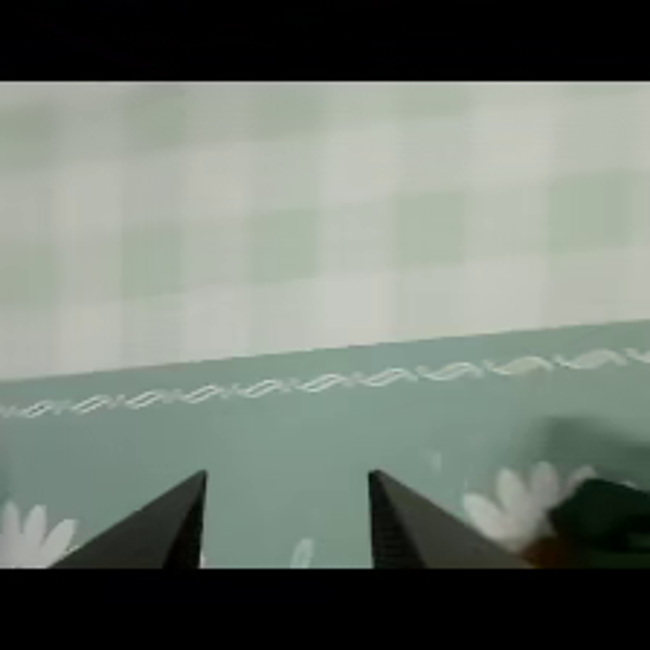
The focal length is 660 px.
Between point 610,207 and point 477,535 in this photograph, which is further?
point 610,207

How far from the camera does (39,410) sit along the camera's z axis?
1.368 ft

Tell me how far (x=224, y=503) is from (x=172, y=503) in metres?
0.234

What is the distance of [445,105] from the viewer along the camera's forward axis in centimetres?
36.3

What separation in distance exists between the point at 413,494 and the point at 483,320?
0.211 metres

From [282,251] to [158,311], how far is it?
0.275 feet

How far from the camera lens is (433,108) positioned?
364mm

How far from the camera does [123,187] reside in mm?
400

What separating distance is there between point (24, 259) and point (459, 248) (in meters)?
0.262

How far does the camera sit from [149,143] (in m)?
0.395

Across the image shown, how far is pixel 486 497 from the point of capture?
1.192 feet

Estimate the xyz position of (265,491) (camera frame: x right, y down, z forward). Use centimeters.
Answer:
(-1.0, 7.7, 39.0)

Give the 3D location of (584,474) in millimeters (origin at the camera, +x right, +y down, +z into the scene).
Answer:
(160, 60, 353)

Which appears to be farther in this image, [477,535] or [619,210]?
[619,210]

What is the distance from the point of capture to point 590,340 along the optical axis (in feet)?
1.160

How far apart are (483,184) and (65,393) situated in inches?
10.83

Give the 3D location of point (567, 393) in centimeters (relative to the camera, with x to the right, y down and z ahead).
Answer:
(15.2, 1.7, 35.6)

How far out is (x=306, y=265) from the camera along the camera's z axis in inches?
15.02

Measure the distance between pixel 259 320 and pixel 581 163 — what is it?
192 millimetres

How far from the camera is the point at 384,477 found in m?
0.189
